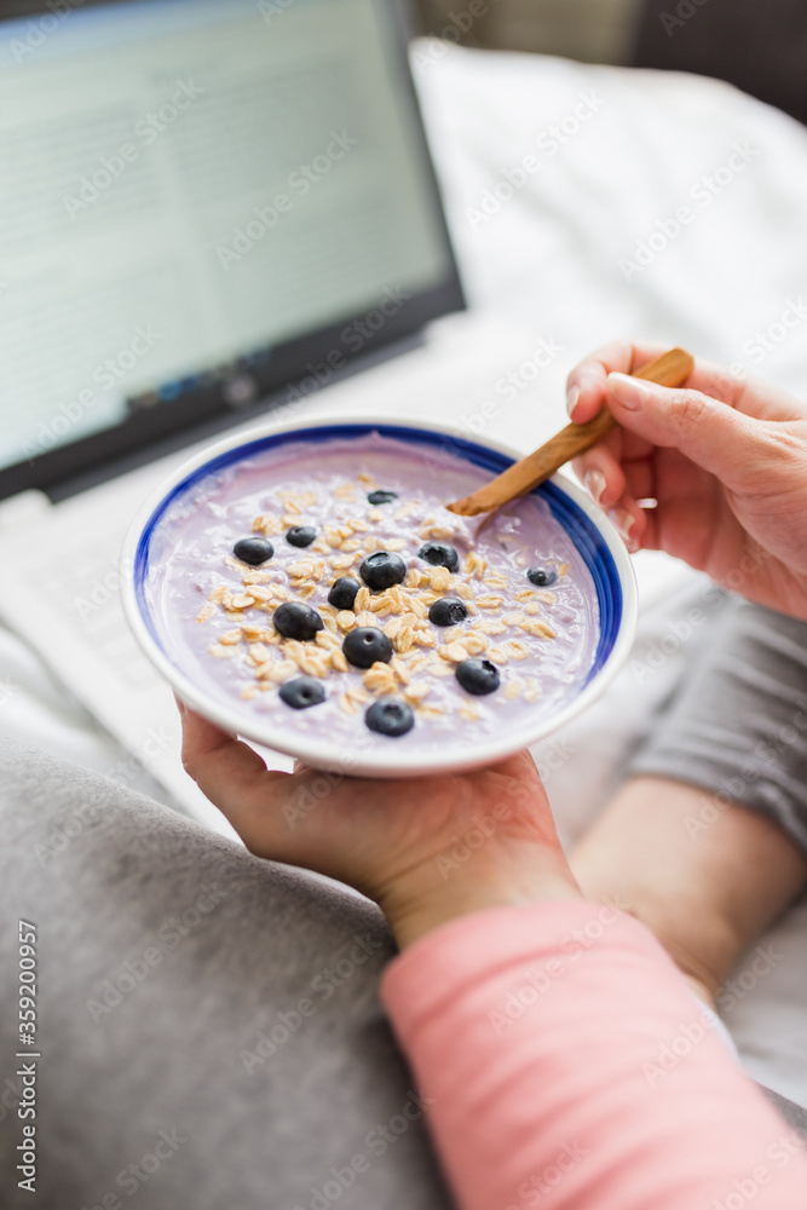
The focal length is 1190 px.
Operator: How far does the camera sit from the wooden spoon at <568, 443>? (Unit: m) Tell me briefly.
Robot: It's 0.432 m away.
